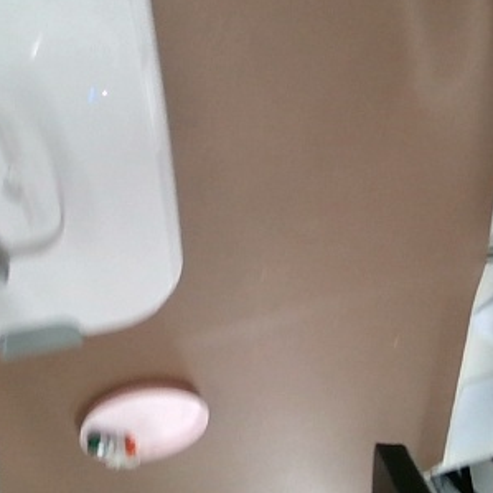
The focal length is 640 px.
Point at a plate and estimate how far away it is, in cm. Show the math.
Location: (147, 417)
Endpoints: (79, 444), (205, 402)
Size in the image = √((205 − 79)² + (444 − 402)²) = 133 px
Actual size ≈ 18.3 cm
Distance = focal length × actual size / size in the image = 640 × 18.3 / 133 = 88.1 cm
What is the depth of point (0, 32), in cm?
32.2
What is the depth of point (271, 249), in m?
0.715
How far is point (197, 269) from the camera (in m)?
0.712
